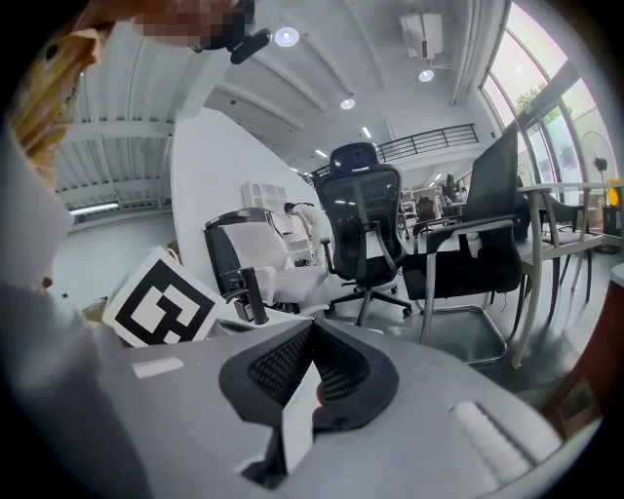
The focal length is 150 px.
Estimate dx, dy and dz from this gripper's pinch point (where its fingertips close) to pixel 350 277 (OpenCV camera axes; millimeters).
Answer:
(232, 127, 760)

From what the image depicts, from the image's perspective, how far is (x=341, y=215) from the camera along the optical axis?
85.0cm

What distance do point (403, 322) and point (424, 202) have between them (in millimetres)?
3985

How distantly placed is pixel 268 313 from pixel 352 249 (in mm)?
614

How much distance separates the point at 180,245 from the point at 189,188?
1.790ft

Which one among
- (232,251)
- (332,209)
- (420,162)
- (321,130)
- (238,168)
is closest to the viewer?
(332,209)

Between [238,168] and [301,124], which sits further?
[301,124]

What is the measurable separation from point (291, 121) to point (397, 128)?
3.81 meters

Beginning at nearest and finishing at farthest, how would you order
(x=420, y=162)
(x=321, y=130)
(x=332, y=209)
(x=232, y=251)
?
1. (x=332, y=209)
2. (x=232, y=251)
3. (x=420, y=162)
4. (x=321, y=130)

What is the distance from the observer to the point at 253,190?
8.261ft

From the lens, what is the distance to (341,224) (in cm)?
86.9

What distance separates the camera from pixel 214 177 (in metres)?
1.97

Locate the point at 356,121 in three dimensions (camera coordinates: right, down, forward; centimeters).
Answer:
(160.5, -472.1, 438.2)

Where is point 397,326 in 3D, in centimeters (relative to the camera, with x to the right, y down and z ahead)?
(53.4, 50.7, 79.7)

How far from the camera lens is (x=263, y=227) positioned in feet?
4.00

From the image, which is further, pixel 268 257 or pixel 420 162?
pixel 420 162

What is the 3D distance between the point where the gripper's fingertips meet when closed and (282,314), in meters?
0.38

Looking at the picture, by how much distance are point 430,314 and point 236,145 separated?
354.5 cm

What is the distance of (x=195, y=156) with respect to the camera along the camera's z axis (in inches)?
45.02

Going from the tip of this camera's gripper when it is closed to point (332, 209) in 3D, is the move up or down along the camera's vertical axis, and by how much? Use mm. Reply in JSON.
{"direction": "up", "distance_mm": 279}

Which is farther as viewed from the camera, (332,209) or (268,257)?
(268,257)

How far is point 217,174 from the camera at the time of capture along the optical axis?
2039 millimetres

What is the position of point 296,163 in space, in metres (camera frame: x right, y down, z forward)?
(-0.777, -3.986, 6.368)

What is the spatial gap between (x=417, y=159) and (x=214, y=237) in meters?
5.50

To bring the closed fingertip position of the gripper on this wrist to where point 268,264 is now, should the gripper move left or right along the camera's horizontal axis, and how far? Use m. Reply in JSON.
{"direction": "left", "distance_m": 0.326}

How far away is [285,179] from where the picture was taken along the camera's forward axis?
3542 millimetres

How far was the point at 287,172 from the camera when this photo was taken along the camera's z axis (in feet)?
11.98
